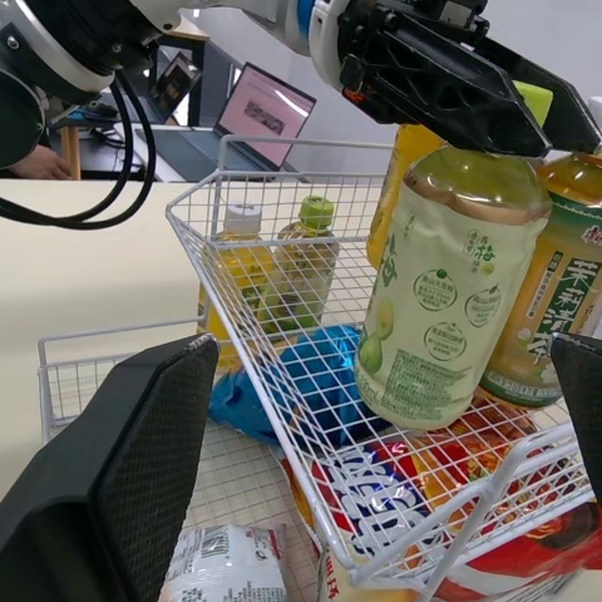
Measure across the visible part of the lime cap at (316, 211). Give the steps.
Real span ≈ 2.9 cm
Edge pixels: (301, 206), (333, 217)
Span in the image = √((333 - 301)² + (217 - 206)²) = 34 px
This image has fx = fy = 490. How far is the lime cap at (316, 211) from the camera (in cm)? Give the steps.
Depth = focal length · real span / span in the image = 490 · 2.9 / 34 = 41.8 cm
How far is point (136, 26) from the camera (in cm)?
23.4
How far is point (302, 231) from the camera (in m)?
0.429
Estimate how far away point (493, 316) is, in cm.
19.2
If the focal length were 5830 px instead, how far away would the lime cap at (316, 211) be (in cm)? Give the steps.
Depth = focal length · real span / span in the image = 5830 · 2.9 / 34 = 497.3 cm
